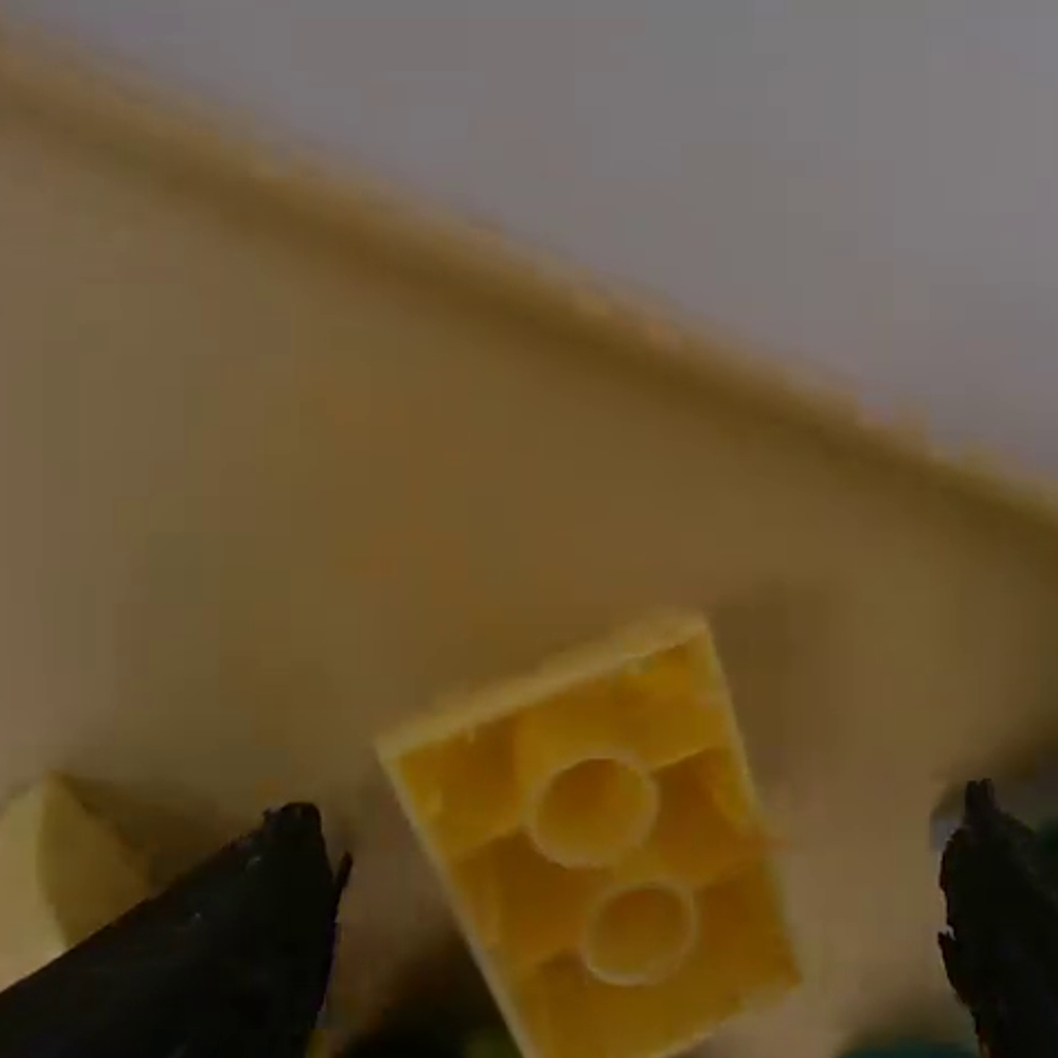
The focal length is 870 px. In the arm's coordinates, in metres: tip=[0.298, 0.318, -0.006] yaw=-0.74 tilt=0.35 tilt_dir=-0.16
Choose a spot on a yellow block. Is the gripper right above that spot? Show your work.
Yellow block: at (591, 808)
Going straight down, the gripper lands at: (633, 855)
Offset right in the image: about -0.005 m
Offset up in the image: about 0.007 m
Image right, in the arm's axes = (cos(yaw), sin(yaw)) = (cos(-0.74), sin(-0.74)) = (0.738, -0.674)
Image up, in the arm's axes = (-sin(yaw), cos(yaw)) = (0.674, 0.738)
Move = offset right * image right + offset up * image up = -0.005 * (0.738, -0.674) + 0.007 * (0.674, 0.738) = (0.001, 0.009) m
Goal = tip + move = (0.298, 0.318) + (0.001, 0.009) = (0.299, 0.327) m
Distance to move = sqrt(0.001^2 + 0.009^2) = 0.009 m
Lined up (within 0.02 m)? 0.009 < 0.02, so yes
